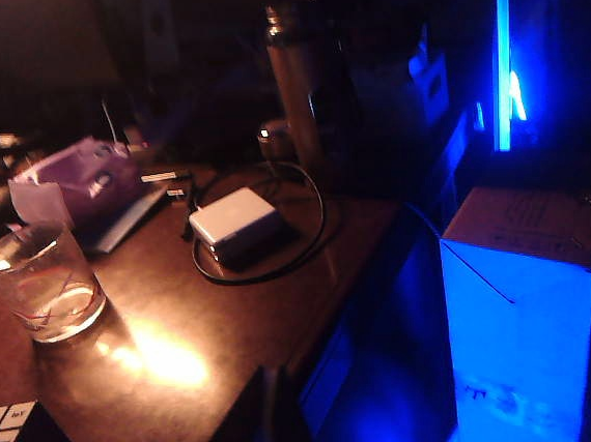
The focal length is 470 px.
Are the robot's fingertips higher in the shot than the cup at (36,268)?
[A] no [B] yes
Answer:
A
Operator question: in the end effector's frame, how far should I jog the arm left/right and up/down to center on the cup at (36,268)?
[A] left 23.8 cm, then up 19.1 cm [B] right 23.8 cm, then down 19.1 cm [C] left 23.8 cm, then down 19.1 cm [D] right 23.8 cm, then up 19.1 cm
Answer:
C
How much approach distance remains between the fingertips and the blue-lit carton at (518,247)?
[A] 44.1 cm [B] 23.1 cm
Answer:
B
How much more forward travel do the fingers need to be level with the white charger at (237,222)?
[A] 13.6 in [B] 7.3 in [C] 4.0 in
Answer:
A
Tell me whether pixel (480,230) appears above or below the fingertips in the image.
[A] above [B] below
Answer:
A
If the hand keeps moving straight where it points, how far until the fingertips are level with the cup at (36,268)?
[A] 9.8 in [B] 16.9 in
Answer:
A
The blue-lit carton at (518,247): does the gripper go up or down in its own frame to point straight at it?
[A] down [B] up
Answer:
A
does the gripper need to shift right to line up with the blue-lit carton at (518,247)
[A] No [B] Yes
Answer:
B
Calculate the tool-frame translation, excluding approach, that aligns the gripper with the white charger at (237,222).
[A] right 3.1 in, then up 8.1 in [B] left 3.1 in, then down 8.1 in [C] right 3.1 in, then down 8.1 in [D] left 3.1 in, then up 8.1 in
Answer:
B
